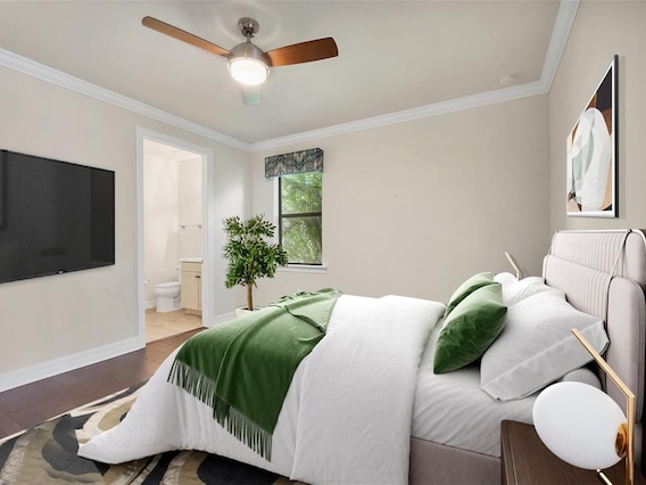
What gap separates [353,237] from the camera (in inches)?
166

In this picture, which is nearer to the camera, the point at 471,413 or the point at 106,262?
the point at 471,413

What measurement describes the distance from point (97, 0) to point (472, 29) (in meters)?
2.42

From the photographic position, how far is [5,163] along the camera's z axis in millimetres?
2627

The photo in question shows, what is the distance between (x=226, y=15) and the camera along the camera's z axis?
7.09ft

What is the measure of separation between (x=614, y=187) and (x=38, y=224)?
12.7ft

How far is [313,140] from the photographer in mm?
4506

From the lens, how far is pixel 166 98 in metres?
3.41

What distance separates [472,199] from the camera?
3.47 metres

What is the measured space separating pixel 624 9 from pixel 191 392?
2500 mm

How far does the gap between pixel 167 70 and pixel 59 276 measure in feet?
6.72

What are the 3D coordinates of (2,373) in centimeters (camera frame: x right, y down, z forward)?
(-252, 103, 264)

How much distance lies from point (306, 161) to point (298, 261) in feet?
4.63

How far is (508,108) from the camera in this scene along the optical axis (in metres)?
3.26

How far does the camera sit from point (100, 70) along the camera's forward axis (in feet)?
9.34

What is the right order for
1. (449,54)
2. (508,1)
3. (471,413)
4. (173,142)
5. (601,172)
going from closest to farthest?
(471,413) < (601,172) < (508,1) < (449,54) < (173,142)

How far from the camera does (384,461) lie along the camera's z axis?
4.21ft

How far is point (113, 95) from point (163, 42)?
1.24 metres

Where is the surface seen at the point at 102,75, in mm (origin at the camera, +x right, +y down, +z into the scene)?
(-1935, -1465, 2946)

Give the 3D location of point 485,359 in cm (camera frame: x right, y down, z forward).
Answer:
(66, 48, 135)

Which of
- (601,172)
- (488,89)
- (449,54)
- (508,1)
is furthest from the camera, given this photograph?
(488,89)

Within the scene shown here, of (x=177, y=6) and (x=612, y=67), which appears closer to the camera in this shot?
(x=612, y=67)

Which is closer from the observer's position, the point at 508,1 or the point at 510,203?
the point at 508,1
